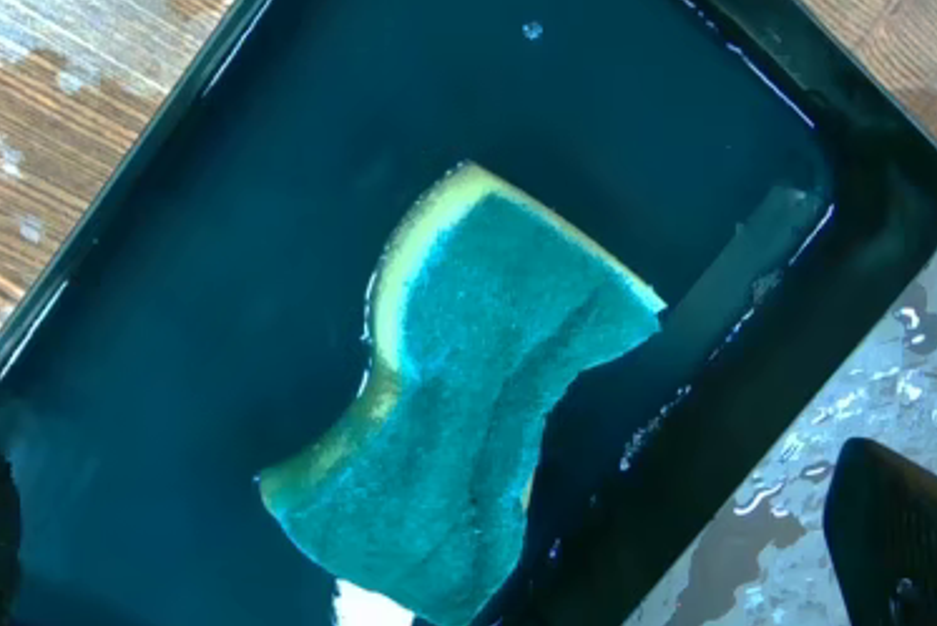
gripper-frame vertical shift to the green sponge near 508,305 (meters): down 0.043
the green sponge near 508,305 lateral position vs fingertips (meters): right 0.022
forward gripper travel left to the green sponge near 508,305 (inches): 4.0
